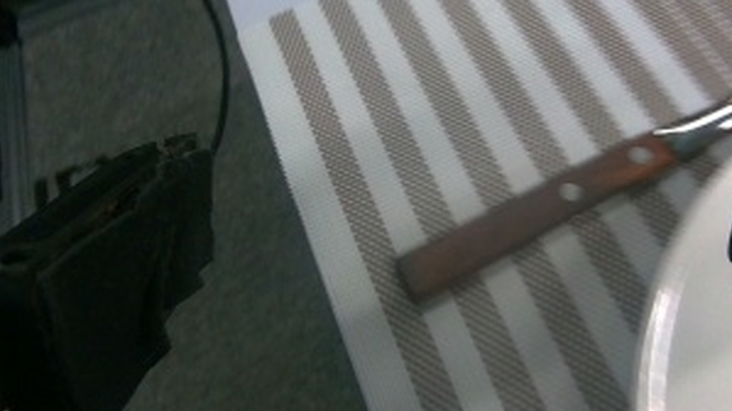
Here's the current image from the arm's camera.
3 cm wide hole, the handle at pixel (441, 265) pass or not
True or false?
true
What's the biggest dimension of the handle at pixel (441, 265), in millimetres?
About 103 mm, I think.
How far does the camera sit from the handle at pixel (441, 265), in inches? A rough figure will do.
7 in, roughly.
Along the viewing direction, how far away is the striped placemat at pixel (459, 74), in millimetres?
205 mm or so.
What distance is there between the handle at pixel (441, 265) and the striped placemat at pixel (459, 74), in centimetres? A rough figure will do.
Approximately 7 cm.
